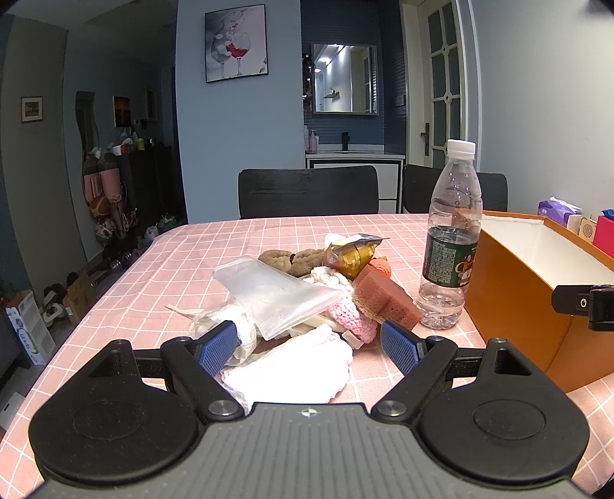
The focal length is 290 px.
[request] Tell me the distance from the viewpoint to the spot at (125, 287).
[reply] 1.5 ft
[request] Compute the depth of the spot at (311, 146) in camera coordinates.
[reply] 7.9 ft
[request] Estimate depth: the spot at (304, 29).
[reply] 6.6 ft
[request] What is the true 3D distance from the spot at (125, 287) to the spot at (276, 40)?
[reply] 6.4 ft
